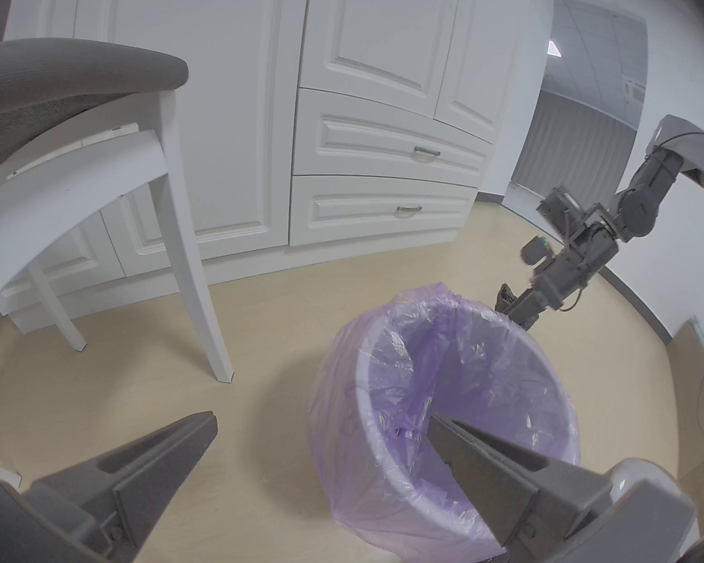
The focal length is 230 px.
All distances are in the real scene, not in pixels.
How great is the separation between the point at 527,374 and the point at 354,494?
220 mm

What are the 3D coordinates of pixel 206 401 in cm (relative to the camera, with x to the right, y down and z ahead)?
(-24.3, 20.2, 31.7)

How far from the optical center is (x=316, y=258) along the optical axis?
2.244 ft

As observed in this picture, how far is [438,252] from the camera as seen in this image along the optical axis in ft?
3.065

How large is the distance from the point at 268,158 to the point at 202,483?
58.5cm

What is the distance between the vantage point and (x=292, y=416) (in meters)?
0.339

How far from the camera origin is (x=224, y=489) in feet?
0.722

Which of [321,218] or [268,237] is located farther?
[321,218]

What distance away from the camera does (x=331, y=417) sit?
18.1 cm

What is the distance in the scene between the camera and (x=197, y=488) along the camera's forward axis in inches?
8.15

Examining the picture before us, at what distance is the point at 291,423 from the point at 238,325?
9.57 inches

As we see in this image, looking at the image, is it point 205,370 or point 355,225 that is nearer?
point 205,370

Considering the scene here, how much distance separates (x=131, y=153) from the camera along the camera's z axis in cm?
10.7

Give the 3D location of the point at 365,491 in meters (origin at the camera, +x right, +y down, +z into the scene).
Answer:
(0.014, 0.142, 0.123)

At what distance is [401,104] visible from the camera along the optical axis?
51.1 centimetres

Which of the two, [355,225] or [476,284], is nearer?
[355,225]

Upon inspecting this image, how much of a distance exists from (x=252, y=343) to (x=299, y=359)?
10.4 cm

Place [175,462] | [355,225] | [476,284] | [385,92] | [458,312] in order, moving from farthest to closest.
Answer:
[476,284]
[355,225]
[385,92]
[458,312]
[175,462]

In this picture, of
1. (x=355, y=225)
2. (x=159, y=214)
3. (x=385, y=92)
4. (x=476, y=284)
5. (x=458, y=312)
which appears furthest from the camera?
(x=476, y=284)

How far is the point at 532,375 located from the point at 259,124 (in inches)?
22.64

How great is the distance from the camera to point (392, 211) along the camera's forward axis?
0.723 meters

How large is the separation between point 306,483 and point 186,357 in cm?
31.9

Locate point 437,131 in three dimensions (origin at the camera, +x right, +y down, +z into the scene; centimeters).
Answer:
(25.7, -43.9, 61.6)
